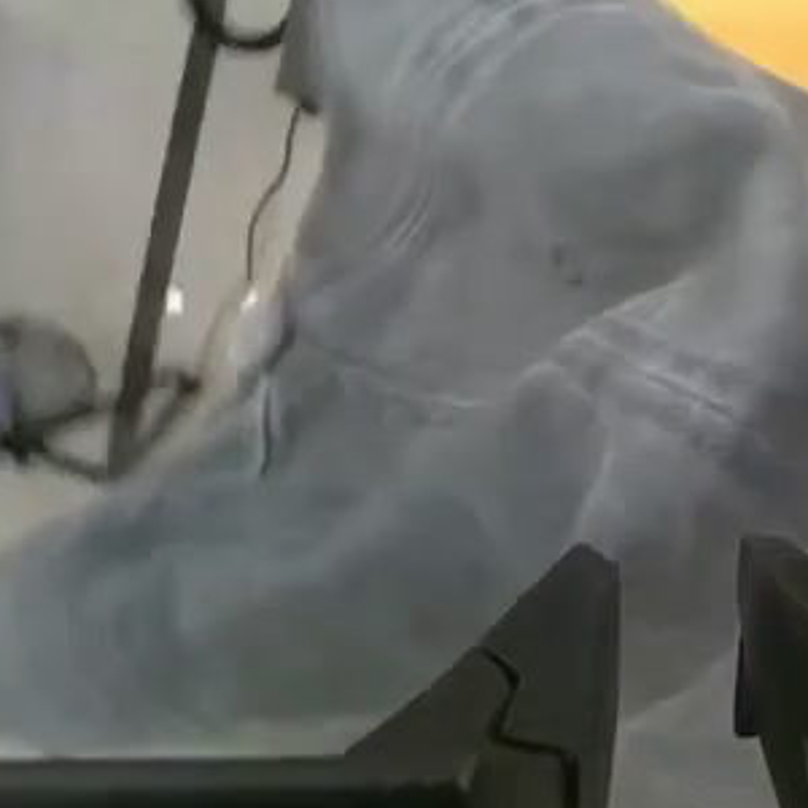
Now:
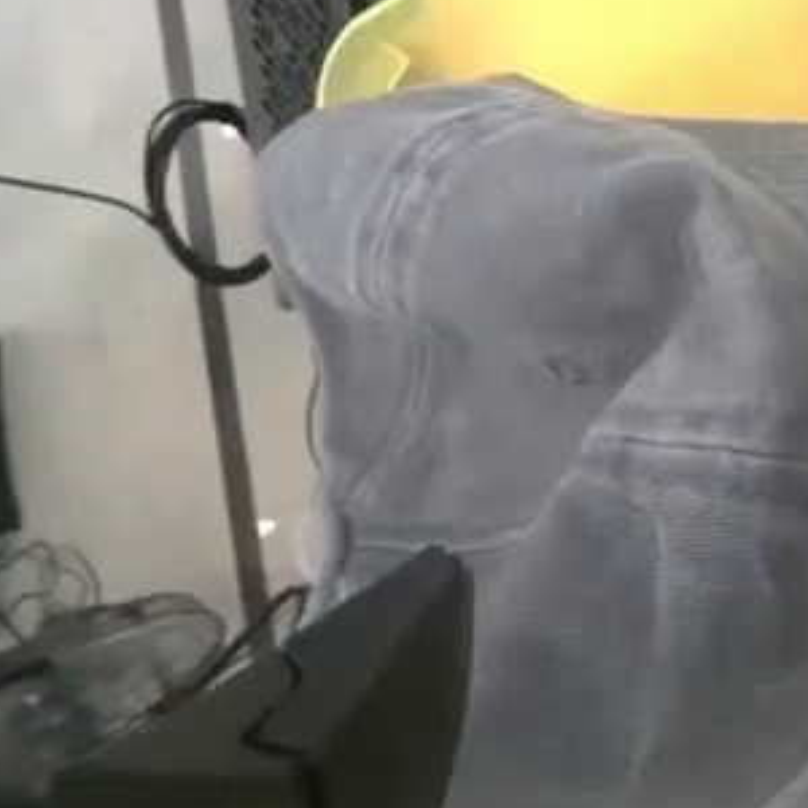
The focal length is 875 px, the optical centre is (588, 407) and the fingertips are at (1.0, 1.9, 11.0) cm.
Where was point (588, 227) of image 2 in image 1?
[650, 136]
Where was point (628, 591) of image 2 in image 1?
[558, 498]
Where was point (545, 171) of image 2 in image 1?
[631, 63]
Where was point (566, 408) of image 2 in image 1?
[553, 302]
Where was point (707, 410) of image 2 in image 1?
[697, 358]
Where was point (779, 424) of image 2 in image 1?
[758, 395]
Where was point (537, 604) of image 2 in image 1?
[468, 476]
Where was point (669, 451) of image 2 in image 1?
[647, 382]
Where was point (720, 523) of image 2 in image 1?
[668, 467]
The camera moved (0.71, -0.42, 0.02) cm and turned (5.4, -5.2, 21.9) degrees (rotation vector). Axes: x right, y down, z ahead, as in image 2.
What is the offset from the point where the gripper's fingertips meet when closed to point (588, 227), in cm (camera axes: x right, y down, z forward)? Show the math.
In image 1: (650, 136)
Lens distortion: small
Corrected for the turn = (650, 136) rotated by (-5.4, 5.2, -21.9) degrees = (637, 203)
Parallax in x = 637 - 588 = 49 px
Pixels from centre = 637 - 588 = 49 px
Depth = (focal length * move right - pixels from centre * move ahead) / parallax = (875 * 0.71 - 49 * 0.02) / 49 = (621.25 - 0.98) / 49 = 620.27 / 49 = 12.7 cm
Right of the camera = (x - centre x) * depth / focal length = (588 - 588) * 12.7 / 875 = 0.0 cm
Down from the camera = (y - centre y) * depth / focal length = (227 - 407) * 12.7 / 875 = -2.6 cm
From the fingertips = (right, down, depth) - fingertips = (0.0, -2.6, 12.7) - (1.0, 1.9, 11.0) = (-1.0, -4.5, 1.7) cm
Between the fingers? no
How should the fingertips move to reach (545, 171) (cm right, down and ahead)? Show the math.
In image 1: (631, 63)
Lens distortion: small
Corrected for the turn = (631, 63) rotated by (-5.4, 5.2, -21.9) degrees = (594, 146)
Parallax in x = 594 - 545 = 49 px
Pixels from centre = 594 - 588 = 6 px
Depth = (focal length * move right - pixels from centre * move ahead) / parallax = (875 * 0.71 - 6 * 0.02) / 49 = (621.25 - 0.12) / 49 = 621.13 / 49 = 12.7 cm
Right of the camera = (x - centre x) * depth / focal length = (545 - 588) * 12.7 / 875 = -0.6 cm
Down from the camera = (y - centre y) * depth / focal length = (171 - 407) * 12.7 / 875 = -3.4 cm
From the fingertips = (right, down, depth) - fingertips = (-0.6, -3.4, 12.7) - (1.0, 1.9, 11.0) = (-1.6, -5.3, 1.7) cm
Between the fingers? no
